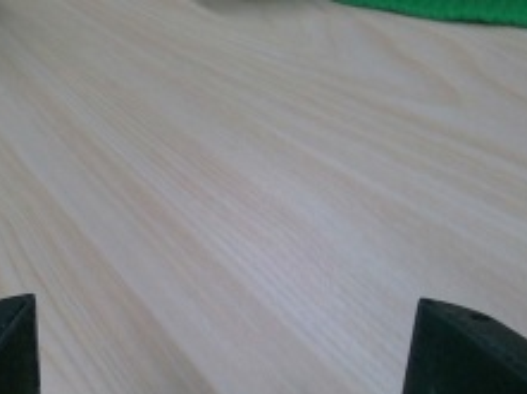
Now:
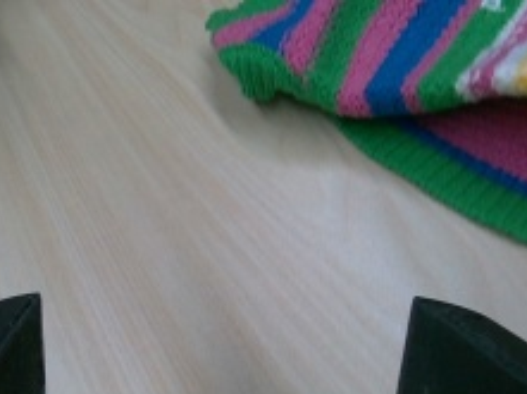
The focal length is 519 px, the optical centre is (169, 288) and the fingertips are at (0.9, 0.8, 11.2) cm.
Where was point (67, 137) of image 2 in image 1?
[69, 49]
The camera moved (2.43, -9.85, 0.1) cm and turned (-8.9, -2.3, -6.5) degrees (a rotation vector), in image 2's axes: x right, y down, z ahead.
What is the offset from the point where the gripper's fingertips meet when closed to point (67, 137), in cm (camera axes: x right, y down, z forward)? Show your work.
Same point in image 1: (69, 49)
Lens distortion: small
Without the rotation = (69, 49) rotated by (8.9, 2.3, 6.5) degrees = (117, -65)
Parallax in y = -65 - 137 = -202 px
Pixels from centre = -65 - 288 = -353 px
Depth = (focal length × move down - pixels from centre × move ahead) / parallax = (519 × (-9.85) - (-353) × 0.1) / (-202) = (-5112.15 - (-35.3)) / (-202) = -5076.85 / (-202) = 25.1 cm
Right of the camera = (x - centre x) × depth / focal length = (67 - 169) × 25.1 / 519 = -4.9 cm
Down from the camera = (y - centre y) × depth / focal length = (137 - 288) × 25.1 / 519 = -7.3 cm
Offset = (right, down, depth) - fingertips = (-4.9, -7.3, 25.1) - (0.9, 0.8, 11.2) = (-5.8, -8.1, 13.9) cm
Would closing now pinch that exact spot? no
